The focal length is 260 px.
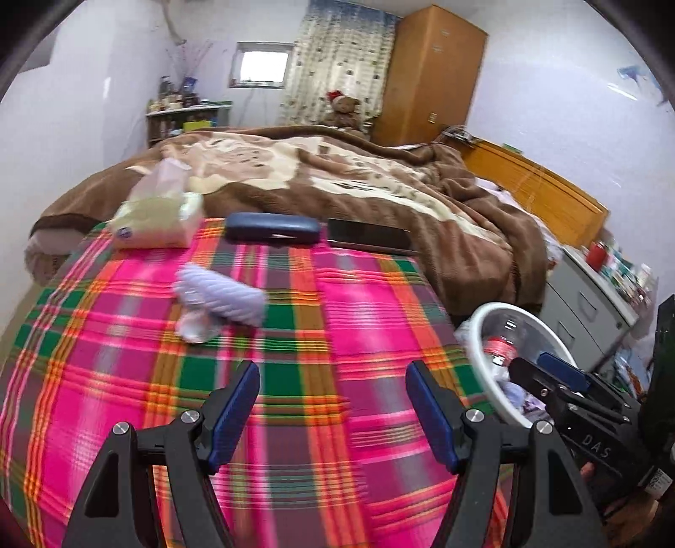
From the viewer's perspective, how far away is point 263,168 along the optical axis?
75.2 cm

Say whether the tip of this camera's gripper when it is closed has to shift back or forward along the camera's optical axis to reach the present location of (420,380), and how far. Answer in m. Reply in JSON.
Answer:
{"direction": "back", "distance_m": 0.031}

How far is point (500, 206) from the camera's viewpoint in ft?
2.759

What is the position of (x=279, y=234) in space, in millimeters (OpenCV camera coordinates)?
(-79, -89, 360)

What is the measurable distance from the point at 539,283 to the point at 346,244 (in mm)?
777

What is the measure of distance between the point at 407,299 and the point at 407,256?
0.115 metres

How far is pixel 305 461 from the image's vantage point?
162 mm

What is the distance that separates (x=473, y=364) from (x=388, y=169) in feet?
3.790

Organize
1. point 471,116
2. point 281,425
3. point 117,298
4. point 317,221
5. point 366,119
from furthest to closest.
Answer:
point 366,119, point 471,116, point 317,221, point 117,298, point 281,425

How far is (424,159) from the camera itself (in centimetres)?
137.6

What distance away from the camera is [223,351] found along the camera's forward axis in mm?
219

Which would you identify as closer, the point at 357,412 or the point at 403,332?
the point at 357,412

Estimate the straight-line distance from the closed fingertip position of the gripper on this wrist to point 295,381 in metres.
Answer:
0.098

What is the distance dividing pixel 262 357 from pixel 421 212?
0.631 m

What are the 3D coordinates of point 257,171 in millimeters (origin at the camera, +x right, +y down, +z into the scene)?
(-248, -399, 738)

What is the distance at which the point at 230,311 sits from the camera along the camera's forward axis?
0.772 feet

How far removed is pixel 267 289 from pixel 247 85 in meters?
2.615

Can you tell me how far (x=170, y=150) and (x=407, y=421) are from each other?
3.329 ft

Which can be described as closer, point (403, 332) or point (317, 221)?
point (403, 332)

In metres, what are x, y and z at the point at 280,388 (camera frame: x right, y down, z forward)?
(-0.046, 0.077, 0.206)

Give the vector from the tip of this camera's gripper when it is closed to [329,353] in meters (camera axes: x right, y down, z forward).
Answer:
(-0.005, 0.020, 0.112)

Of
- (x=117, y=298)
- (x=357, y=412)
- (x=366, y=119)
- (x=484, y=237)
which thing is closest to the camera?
(x=357, y=412)

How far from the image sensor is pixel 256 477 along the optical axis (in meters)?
0.145

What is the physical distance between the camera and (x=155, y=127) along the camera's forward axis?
149.4 cm

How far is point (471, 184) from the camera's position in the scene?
3.413 ft

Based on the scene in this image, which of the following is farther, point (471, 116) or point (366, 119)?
point (366, 119)

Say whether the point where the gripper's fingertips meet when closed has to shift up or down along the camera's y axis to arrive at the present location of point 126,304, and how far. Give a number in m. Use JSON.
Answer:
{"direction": "up", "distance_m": 0.025}
